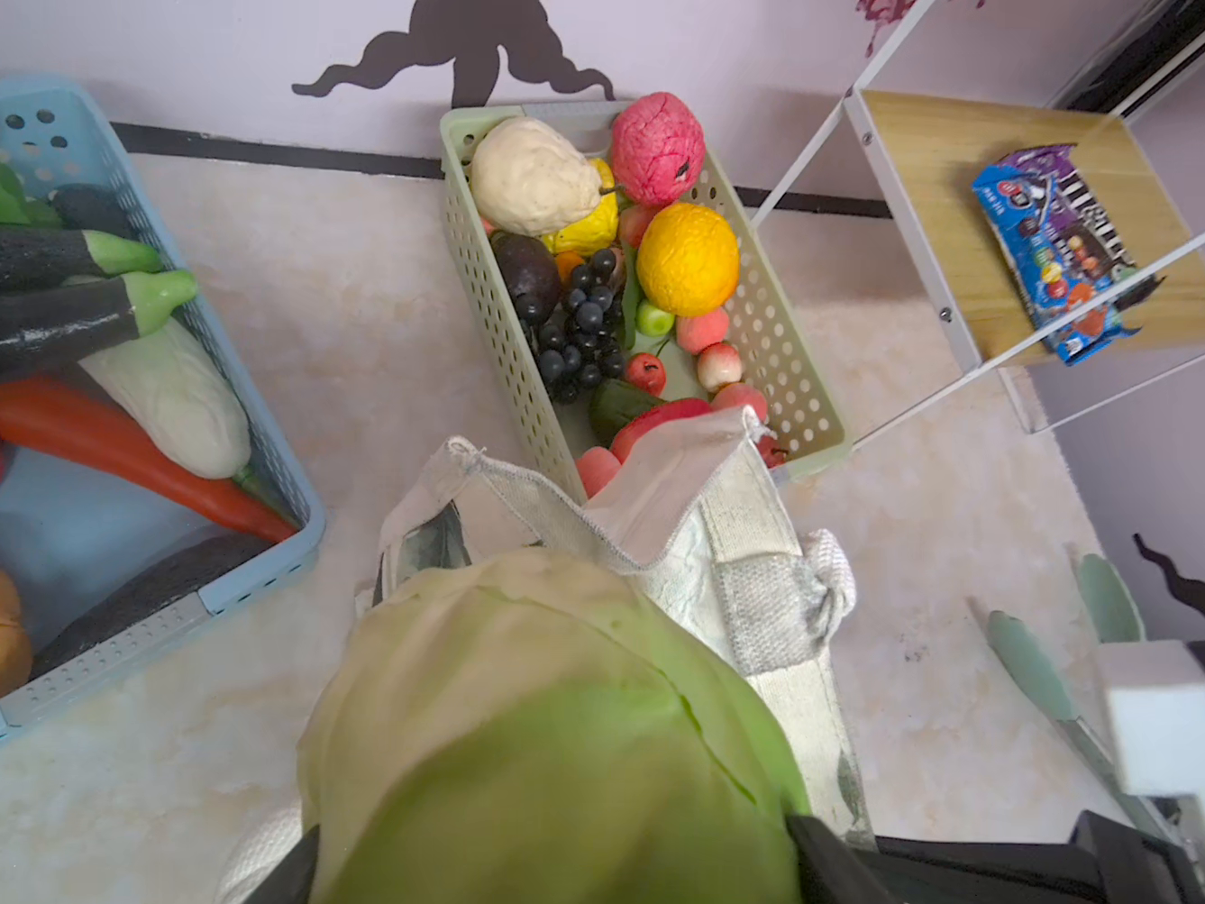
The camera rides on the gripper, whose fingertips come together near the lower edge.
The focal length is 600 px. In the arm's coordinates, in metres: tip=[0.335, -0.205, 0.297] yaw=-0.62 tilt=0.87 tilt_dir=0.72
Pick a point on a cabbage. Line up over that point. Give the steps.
Cabbage: at (529, 674)
Spot straight below the gripper: (553, 864)
Gap right in the image ~ -0.010 m
Gap up in the image ~ 0.024 m
Image right, in the arm's axes = (cos(yaw), sin(yaw)) = (cos(-0.62), sin(-0.62)) = (0.814, -0.581)
Image up, in the arm's axes = (-sin(yaw), cos(yaw)) = (0.581, 0.814)
Move = gap right * image right + gap up * image up = -0.010 * (0.814, -0.581) + 0.024 * (0.581, 0.814) = (0.006, 0.025) m
Target = tip + move = (0.335, -0.205) + (0.006, 0.025) = (0.341, -0.180) m
Distance to move = sqrt(0.006**2 + 0.025**2) = 0.026 m
Lined up before moving (within 0.02 m)? 0.026 >= 0.02, so no
